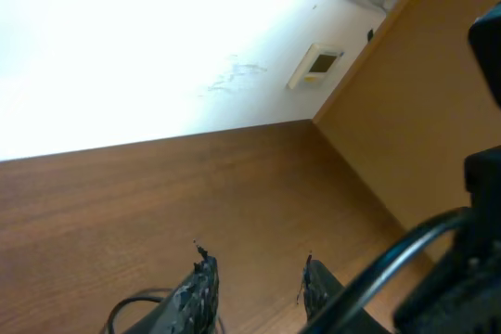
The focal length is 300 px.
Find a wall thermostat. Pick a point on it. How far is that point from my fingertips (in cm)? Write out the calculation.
Where the fingertips would meet: at (264, 274), depth ≈ 9.5 cm
Wall thermostat: at (324, 55), depth ≈ 72.4 cm
Forward = object depth − fingertip depth = 72.4 − 9.5 = 62.9 cm
Right of the fingertips ≈ 13.7 cm
Down from the fingertips ≈ -30.4 cm
Total distance = √(forward² + right² + down²) = √(62.9² + 13.7² + (-30.4)²) = 71.2 cm
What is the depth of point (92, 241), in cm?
44.1
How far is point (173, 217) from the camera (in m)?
0.529
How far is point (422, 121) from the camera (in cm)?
77.2
